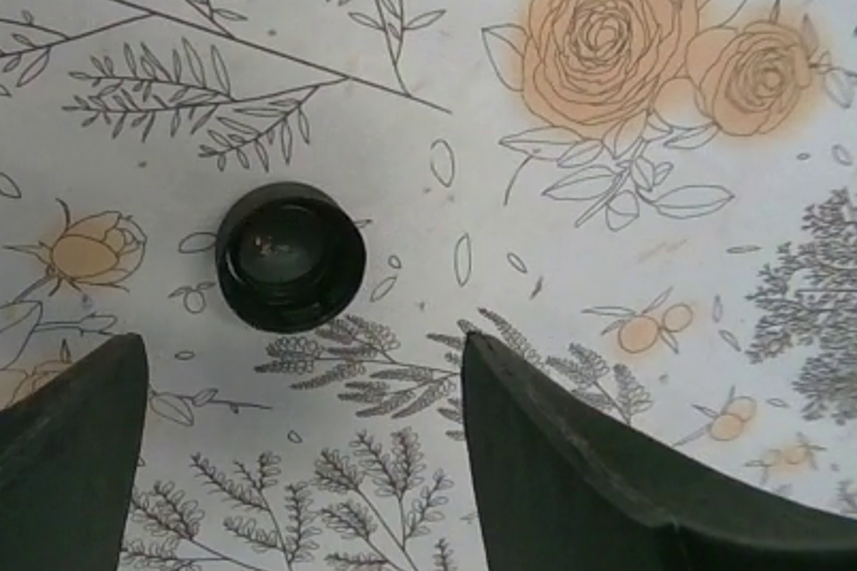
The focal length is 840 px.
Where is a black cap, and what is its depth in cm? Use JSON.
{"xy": [290, 248], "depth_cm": 17.5}
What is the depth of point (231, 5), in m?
0.159
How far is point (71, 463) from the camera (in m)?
0.103
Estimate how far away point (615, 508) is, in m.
0.075
